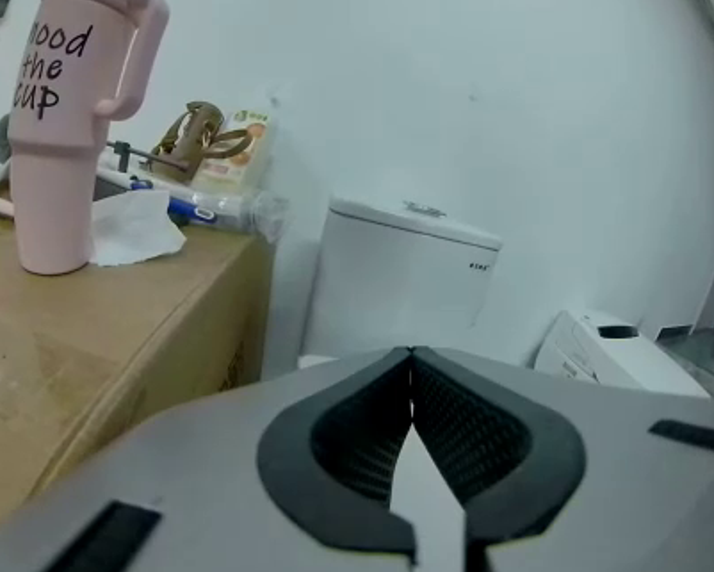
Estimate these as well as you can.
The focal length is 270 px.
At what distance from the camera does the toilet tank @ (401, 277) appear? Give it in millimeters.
495 mm
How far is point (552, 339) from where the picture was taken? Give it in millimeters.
832 mm
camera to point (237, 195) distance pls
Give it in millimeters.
377 mm
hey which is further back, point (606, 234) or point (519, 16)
Point (606, 234)
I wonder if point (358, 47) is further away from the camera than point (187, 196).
Yep
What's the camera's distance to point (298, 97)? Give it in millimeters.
522 mm
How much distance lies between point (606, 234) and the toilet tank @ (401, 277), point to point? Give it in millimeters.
896 mm
